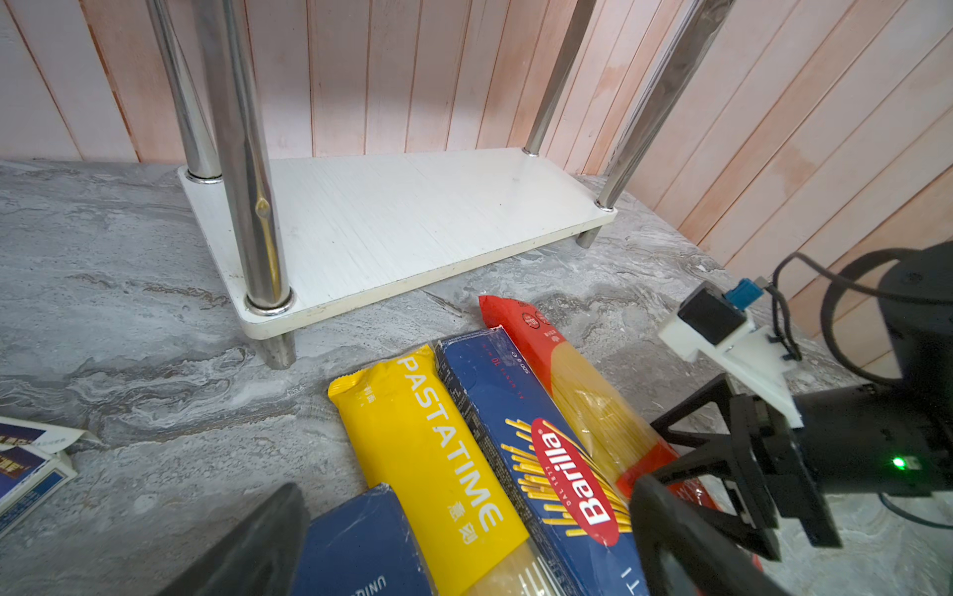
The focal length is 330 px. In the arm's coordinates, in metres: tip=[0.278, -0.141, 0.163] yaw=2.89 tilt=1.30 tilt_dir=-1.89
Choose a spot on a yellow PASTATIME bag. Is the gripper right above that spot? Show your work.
Yellow PASTATIME bag: at (412, 439)
Where the gripper would land: (421, 570)
Offset right in the picture: about -0.007 m
Offset up in the picture: about 0.076 m
Picture right, in the arm's axes = (cos(yaw), sin(yaw)) = (cos(2.89), sin(2.89)) = (-0.969, 0.249)
Picture up, in the arm's axes = (-sin(yaw), cos(yaw)) = (-0.249, -0.969)
Move = offset right * picture right + offset up * picture up = -0.007 * (-0.969, 0.249) + 0.076 * (-0.249, -0.969) = (-0.012, -0.075) m
Target = tip + move = (0.278, -0.141) + (-0.012, -0.075) = (0.266, -0.216) m
Distance to move = sqrt((-0.012)^2 + (-0.075)^2) = 0.076 m
Lined up (within 0.02 m)? 0.076 >= 0.02, so no
